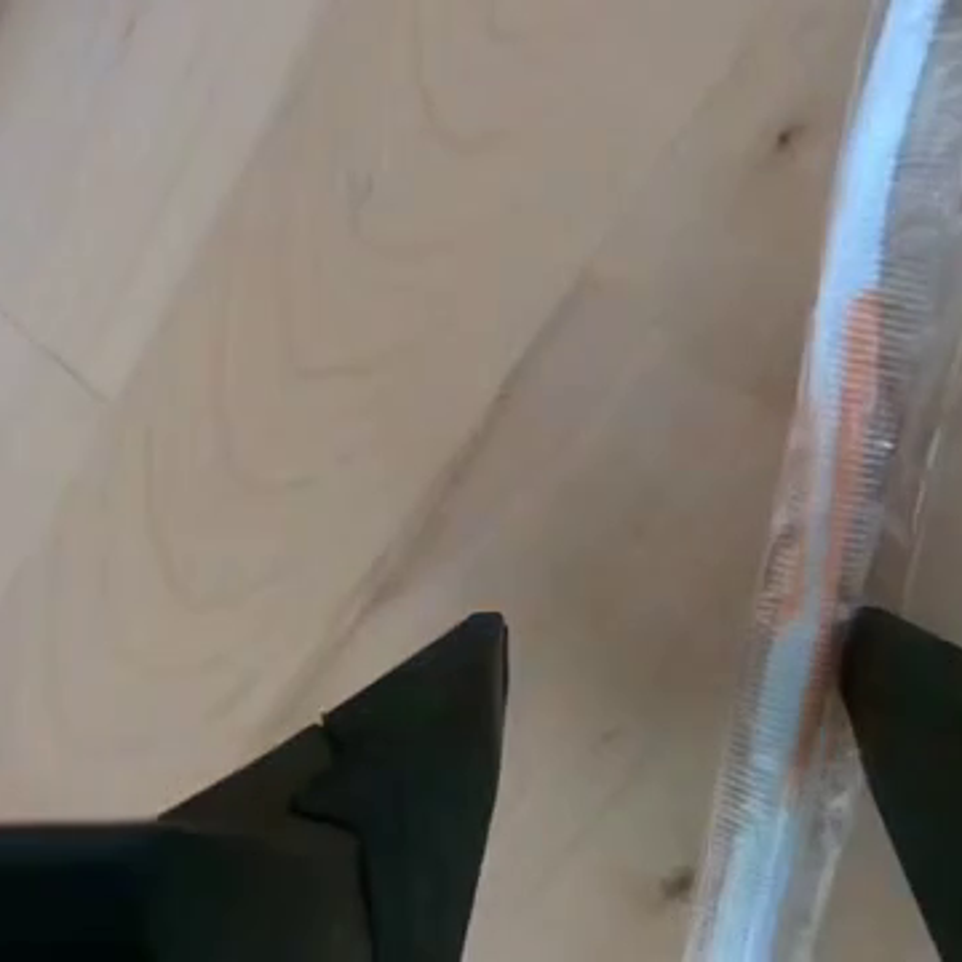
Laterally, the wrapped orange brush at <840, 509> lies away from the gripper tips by 1.6 cm to the right.
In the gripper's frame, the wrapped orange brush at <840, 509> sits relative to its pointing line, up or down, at 2.3 cm up.
